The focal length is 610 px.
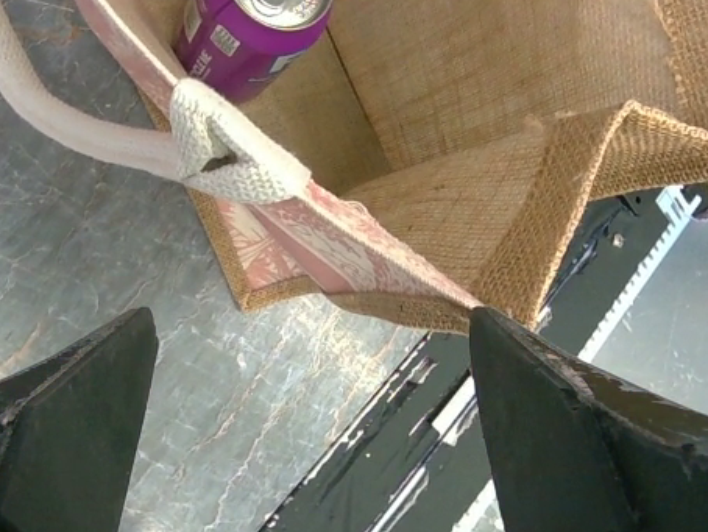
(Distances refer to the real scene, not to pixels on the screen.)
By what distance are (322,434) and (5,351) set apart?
19.7 cm

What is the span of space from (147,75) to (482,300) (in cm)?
10.6

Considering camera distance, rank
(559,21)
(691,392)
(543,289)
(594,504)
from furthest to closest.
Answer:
(691,392)
(559,21)
(543,289)
(594,504)

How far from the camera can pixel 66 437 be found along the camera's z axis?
0.094 metres

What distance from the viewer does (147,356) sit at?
13.9 cm

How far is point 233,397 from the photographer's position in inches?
14.79

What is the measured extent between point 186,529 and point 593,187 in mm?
300

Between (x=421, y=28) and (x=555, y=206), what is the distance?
21.2cm

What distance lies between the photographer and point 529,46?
27.4cm

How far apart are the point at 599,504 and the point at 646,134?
0.132 metres

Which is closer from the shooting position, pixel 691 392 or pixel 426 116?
pixel 426 116

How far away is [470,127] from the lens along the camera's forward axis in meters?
0.332

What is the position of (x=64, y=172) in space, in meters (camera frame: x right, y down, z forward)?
(-0.163, -0.053, 0.331)

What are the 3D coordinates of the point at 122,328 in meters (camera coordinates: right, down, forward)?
(-0.048, 0.013, 0.124)

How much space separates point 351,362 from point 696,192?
1.248 ft

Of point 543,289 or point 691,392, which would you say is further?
point 691,392

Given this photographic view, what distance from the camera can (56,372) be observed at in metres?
0.099

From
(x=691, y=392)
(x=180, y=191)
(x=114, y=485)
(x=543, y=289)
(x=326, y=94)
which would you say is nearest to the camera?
(x=114, y=485)

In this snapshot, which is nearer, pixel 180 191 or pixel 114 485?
pixel 114 485

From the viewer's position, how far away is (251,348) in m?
0.381

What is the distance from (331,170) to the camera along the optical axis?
401mm

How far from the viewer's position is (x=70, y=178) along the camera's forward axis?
33.3 centimetres

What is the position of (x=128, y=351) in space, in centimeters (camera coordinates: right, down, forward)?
(-4.7, 1.8, 12.5)
